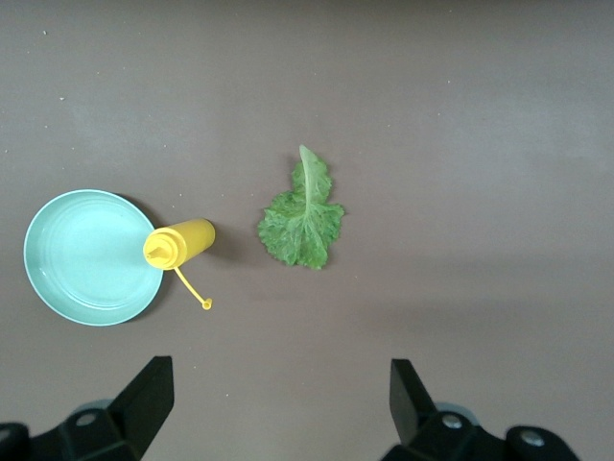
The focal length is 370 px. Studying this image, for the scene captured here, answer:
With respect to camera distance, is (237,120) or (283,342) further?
(283,342)

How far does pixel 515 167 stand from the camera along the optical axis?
533 millimetres

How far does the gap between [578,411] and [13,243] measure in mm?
908

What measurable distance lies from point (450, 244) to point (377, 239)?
0.11 meters

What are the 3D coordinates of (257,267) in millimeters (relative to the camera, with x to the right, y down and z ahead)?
(-77, 52, 553)

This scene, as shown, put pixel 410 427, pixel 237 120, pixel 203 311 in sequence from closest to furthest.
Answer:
pixel 410 427, pixel 237 120, pixel 203 311

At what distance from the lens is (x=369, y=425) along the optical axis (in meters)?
0.59

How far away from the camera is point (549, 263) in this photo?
1.809 feet

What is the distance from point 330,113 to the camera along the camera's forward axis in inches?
20.57

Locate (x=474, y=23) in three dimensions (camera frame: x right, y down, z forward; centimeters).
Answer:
(22.7, -28.8, 50.7)

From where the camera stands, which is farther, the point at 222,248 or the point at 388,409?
the point at 388,409

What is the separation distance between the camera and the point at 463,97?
520 mm

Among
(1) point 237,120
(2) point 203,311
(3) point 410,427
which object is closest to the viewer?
(3) point 410,427

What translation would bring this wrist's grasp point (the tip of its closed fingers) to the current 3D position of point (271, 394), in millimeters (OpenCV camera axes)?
(-48, 194, 417)

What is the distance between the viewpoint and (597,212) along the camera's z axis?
54.2 cm

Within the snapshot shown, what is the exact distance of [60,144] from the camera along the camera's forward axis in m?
0.53

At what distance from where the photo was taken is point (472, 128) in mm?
525

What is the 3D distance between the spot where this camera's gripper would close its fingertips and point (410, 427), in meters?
0.06

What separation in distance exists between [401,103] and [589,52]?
0.884ft

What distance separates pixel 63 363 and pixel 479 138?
0.71 meters

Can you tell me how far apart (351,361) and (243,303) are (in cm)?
18.9

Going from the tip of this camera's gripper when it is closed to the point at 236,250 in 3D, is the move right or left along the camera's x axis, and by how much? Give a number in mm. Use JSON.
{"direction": "left", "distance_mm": 97}

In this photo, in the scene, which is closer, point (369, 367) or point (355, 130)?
point (355, 130)

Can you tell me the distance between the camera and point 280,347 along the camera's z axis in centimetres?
57.0

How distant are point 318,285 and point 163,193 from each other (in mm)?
263

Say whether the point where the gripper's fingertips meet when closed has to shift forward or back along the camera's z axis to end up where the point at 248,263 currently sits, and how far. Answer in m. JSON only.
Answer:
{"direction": "forward", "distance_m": 0.388}

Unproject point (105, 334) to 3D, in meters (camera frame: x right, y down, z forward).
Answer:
(-0.315, 0.158, 0.567)
